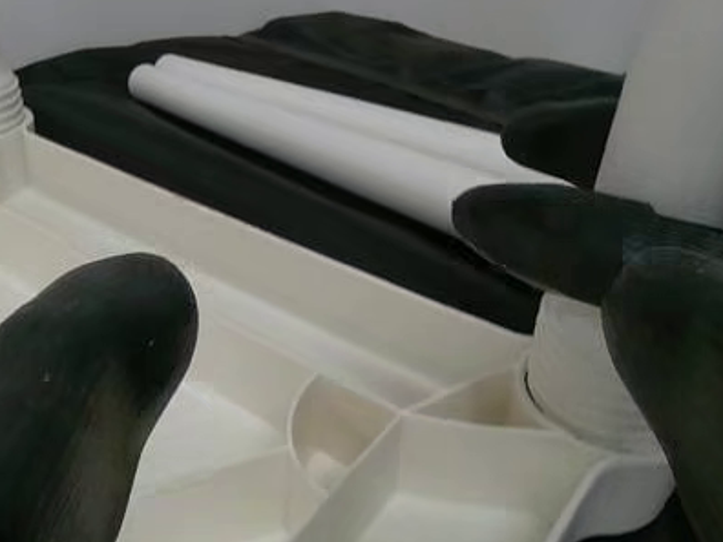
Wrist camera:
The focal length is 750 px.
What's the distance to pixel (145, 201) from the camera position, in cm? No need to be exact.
35 cm

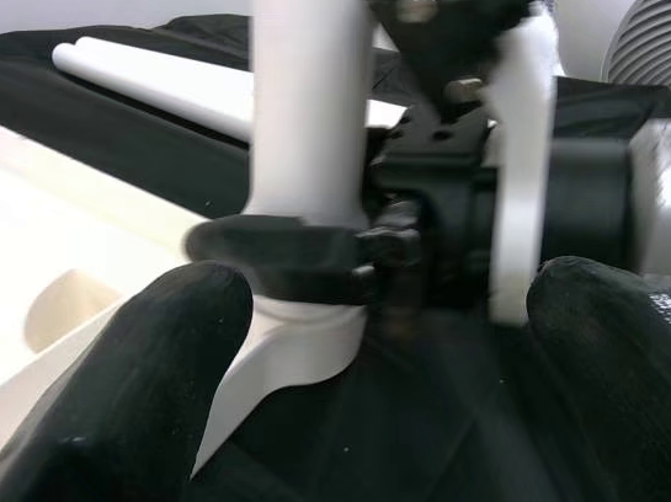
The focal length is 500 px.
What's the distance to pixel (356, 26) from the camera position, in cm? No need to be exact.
15 cm

